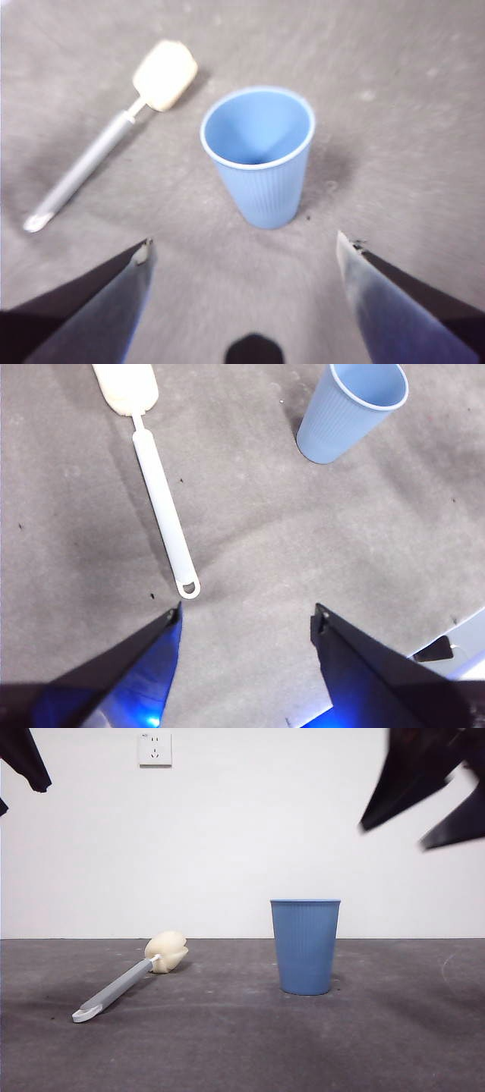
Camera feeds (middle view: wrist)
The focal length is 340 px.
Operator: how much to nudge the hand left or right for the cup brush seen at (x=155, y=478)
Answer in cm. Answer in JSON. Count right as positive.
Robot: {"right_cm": -8.7}
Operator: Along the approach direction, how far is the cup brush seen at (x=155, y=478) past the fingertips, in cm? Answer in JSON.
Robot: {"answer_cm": 21.6}
